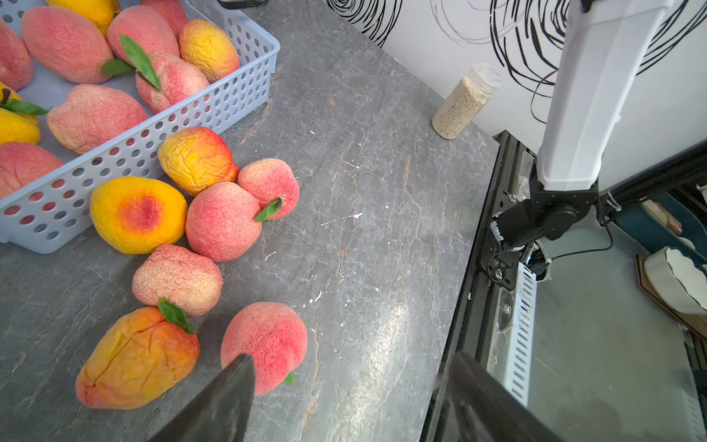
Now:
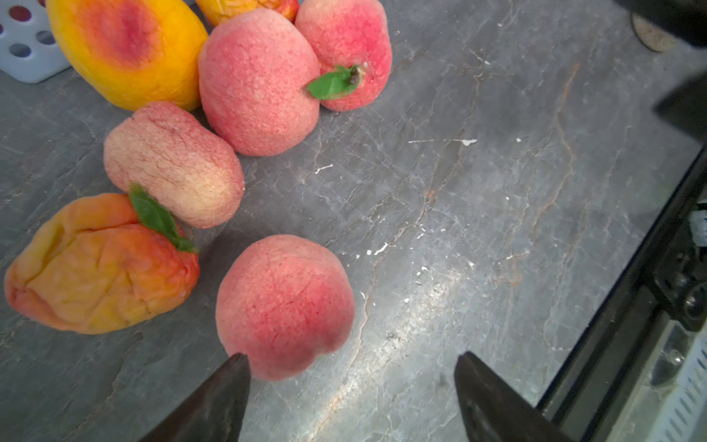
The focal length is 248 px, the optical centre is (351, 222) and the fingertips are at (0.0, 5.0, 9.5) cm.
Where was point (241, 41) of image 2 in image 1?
[216, 206]
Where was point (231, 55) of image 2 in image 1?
[212, 214]
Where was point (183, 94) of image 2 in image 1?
[174, 236]
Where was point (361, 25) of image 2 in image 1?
[277, 179]
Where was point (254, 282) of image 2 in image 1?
[247, 330]
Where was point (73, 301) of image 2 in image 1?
[133, 379]
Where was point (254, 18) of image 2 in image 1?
[220, 192]
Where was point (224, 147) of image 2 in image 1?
[209, 261]
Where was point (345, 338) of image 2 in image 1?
[307, 361]
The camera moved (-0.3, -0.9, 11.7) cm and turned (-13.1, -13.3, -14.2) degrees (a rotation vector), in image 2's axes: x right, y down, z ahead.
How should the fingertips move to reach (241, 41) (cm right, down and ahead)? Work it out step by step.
Same point in image 1: (216, 206)
Lens distortion: small, but non-square pixels can throw off triangulation
Depth ~ 11.9 cm
Right of the camera ~ -5.3 cm
Down from the camera ~ -8.2 cm
Offset = (right, down, depth) - fingertips = (-5.3, -8.2, 11.9) - (0.0, 5.0, 9.5) = (-5.3, -13.2, 2.4) cm
Between the fingers? no
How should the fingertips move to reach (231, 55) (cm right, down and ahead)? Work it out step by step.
Same point in image 1: (212, 214)
Lens distortion: small, but non-square pixels can throw off triangulation
Depth ~ 11.9 cm
Right of the camera ~ -5.7 cm
Down from the camera ~ -7.6 cm
Offset = (right, down, depth) - fingertips = (-5.7, -7.6, 11.9) - (0.0, 5.0, 9.5) = (-5.7, -12.6, 2.4) cm
Between the fingers? no
